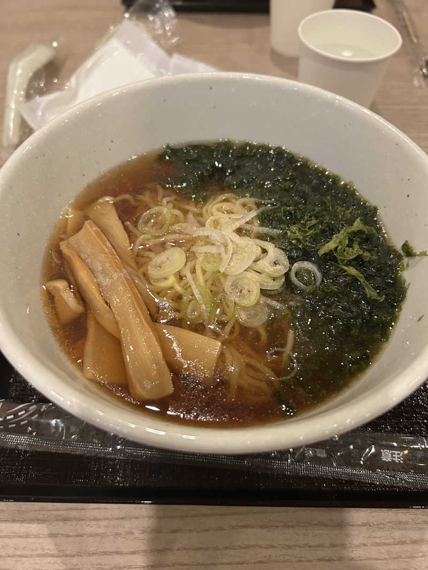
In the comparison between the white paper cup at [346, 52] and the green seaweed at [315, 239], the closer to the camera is the green seaweed.
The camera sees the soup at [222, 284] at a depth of 0.24 meters.
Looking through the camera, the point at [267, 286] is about 0.24 meters away.
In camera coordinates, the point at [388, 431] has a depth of 0.21 meters.
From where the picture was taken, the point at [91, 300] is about 0.23 meters away.
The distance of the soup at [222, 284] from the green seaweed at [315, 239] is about 0.05 meters.
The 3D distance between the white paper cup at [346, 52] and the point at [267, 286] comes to 0.20 meters.
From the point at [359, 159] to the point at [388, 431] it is 0.14 meters.
